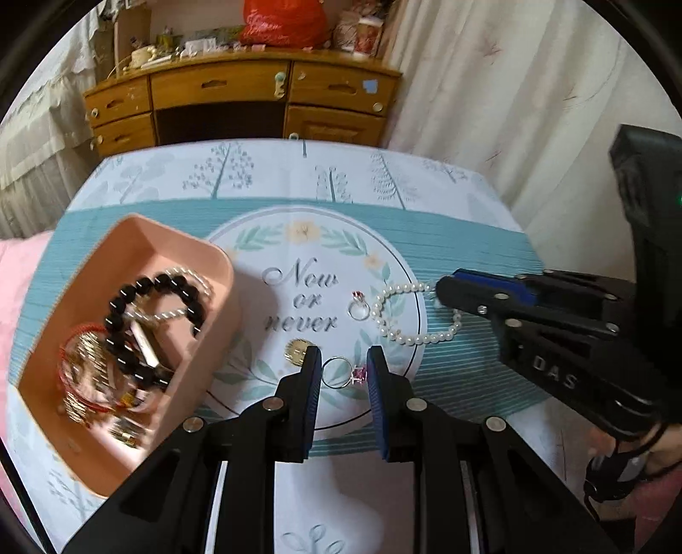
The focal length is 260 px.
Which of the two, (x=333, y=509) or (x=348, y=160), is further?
(x=348, y=160)

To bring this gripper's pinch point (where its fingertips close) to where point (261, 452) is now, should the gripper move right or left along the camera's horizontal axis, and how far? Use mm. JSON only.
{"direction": "left", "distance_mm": 20}

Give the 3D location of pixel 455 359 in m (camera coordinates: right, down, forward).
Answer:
(0.094, 0.057, 0.191)

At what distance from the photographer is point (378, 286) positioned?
0.215 metres

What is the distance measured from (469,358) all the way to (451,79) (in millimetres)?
559

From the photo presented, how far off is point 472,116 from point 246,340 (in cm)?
59.0

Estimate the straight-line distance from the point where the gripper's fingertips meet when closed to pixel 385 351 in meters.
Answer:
0.065

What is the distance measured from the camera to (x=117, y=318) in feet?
0.401

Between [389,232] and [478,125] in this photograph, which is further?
[478,125]

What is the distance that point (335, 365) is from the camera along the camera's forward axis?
173 millimetres

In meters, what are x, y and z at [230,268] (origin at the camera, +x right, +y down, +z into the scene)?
(-0.064, -0.012, 0.145)

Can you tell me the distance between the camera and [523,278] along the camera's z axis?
0.140 m

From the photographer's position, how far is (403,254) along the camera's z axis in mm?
240

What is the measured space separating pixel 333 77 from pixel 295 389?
0.861m

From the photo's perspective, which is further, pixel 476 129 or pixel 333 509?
pixel 476 129

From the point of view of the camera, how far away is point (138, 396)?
11.6 cm

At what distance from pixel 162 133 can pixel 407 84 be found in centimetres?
85.8

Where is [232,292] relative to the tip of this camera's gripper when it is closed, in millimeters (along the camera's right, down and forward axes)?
(-61, -33, 11)

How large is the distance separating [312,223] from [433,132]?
0.467m

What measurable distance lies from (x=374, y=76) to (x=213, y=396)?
885 mm

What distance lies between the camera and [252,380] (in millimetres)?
156

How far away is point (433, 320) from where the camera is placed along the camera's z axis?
0.679 ft

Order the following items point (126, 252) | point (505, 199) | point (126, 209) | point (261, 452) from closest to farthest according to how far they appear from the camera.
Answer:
point (261, 452), point (126, 252), point (126, 209), point (505, 199)

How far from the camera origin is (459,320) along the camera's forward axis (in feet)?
0.675

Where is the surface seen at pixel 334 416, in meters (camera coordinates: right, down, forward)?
(-0.003, 0.082, 0.154)

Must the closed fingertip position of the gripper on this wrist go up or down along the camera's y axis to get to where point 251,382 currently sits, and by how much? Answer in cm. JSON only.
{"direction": "down", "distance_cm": 2.6}

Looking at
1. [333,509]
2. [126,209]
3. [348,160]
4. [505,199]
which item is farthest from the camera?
[505,199]
